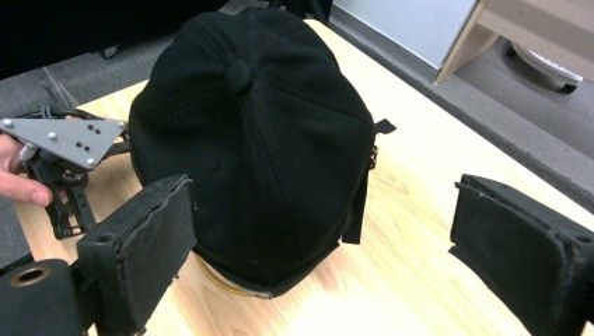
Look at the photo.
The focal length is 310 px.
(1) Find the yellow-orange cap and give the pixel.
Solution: I don't see any yellow-orange cap in this image.
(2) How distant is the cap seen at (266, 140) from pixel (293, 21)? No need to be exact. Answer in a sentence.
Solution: distance from pixel (293, 21) to the cap seen at (266, 140) is roughly 90 millimetres
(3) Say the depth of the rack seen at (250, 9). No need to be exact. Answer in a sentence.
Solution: I don't see any rack in this image.
